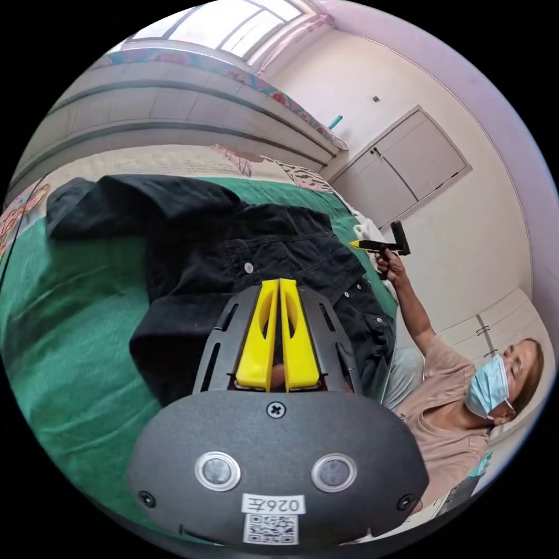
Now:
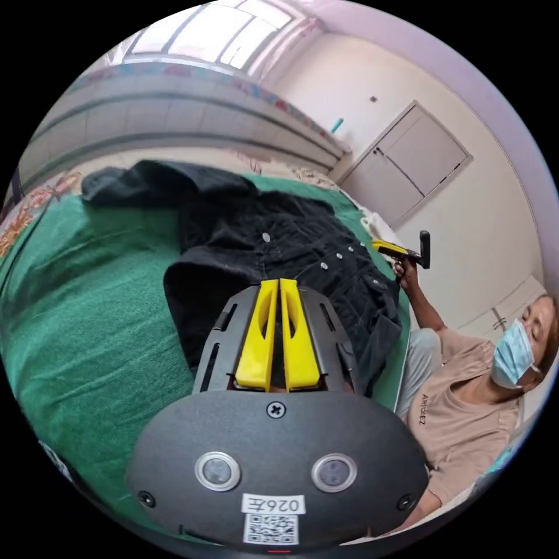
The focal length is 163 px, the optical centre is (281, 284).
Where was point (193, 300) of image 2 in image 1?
[170, 366]
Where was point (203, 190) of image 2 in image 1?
[172, 216]
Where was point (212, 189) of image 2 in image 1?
[185, 212]
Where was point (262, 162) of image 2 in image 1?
[253, 162]
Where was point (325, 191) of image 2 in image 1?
[318, 195]
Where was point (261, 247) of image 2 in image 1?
[242, 282]
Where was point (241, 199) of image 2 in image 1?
[222, 218]
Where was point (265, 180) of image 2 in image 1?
[253, 186]
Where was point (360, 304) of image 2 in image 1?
[348, 332]
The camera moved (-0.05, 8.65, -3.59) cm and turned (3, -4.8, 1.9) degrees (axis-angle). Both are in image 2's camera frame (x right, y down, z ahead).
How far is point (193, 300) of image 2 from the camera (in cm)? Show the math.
Match in image 1: (170, 366)
Lens distortion: too large to triangulate
Depth ≈ 19.0 cm
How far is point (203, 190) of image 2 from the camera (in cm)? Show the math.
Match in image 1: (172, 216)
Lens distortion: too large to triangulate
Depth ≈ 23.7 cm
